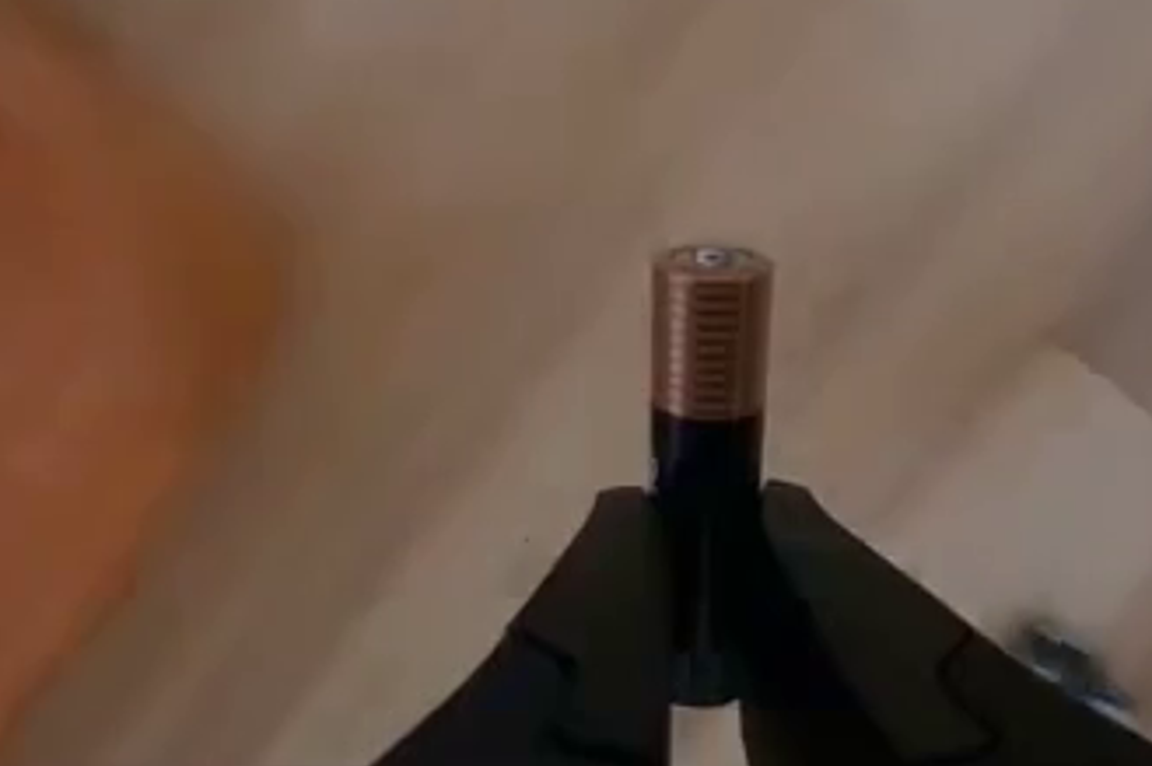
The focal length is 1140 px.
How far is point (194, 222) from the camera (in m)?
0.226
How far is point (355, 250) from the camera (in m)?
0.222
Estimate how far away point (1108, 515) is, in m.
0.206
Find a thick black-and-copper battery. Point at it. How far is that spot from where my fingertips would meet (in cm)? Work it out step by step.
Where the fingertips would meet: pixel (697, 541), depth ≈ 11.0 cm
Thick black-and-copper battery: pixel (712, 278), depth ≈ 9.6 cm
Forward = object depth - fingertip depth = 9.6 - 11.0 = -1.4 cm
Right of the fingertips ≈ 0.0 cm
Down from the fingertips ≈ -2.5 cm
Distance = √(forward² + right² + down²) = √((-1.4)² + 0.0² + (-2.5)²) = 2.9 cm
